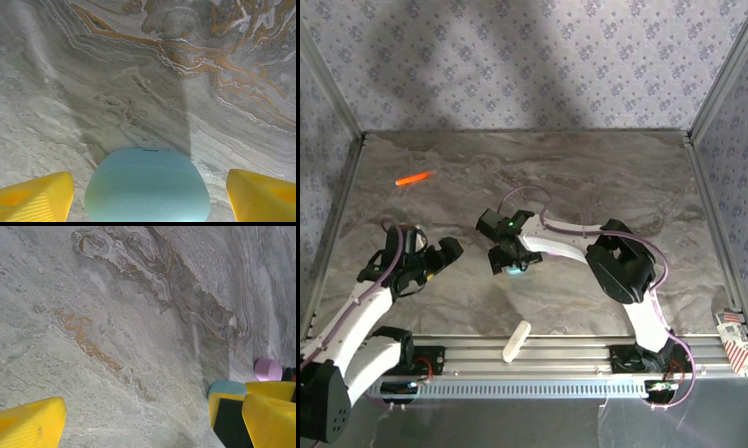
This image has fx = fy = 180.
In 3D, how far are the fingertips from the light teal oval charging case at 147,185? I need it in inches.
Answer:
Approx. 0.6 inches.
